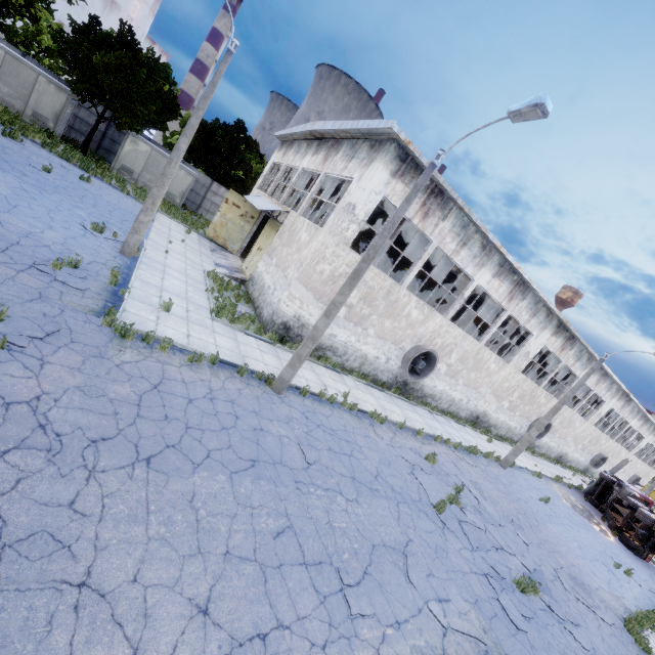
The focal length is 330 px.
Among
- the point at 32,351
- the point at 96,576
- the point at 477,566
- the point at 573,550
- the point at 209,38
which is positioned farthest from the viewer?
the point at 209,38

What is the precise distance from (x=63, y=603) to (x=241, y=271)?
62.8 feet

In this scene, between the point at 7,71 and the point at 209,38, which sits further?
the point at 209,38

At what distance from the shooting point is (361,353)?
17.7 m

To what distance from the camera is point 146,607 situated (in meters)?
4.17

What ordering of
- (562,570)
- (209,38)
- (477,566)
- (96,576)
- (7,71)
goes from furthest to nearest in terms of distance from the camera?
1. (209,38)
2. (7,71)
3. (562,570)
4. (477,566)
5. (96,576)

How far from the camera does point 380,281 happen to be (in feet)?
52.5

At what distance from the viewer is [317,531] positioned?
6949 mm

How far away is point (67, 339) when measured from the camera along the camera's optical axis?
7359 mm

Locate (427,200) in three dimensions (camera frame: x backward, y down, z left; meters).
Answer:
(-14.85, -5.78, -4.53)

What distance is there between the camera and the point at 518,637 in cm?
790

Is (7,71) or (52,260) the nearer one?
(52,260)

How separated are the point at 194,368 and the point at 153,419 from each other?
262 centimetres

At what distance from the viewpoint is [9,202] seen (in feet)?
37.1

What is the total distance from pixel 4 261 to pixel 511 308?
76.2 feet

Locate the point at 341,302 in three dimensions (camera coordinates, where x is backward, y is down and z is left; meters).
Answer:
(-10.30, -0.79, -0.43)

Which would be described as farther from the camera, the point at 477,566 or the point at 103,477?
the point at 477,566

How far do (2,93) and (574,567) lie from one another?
41.5 meters

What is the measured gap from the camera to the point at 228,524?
585 centimetres

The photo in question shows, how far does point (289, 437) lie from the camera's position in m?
9.28

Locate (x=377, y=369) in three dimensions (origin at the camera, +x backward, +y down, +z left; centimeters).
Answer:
(-1873, 243, -284)

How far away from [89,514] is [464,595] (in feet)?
27.8

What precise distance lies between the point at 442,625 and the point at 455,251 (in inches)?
585
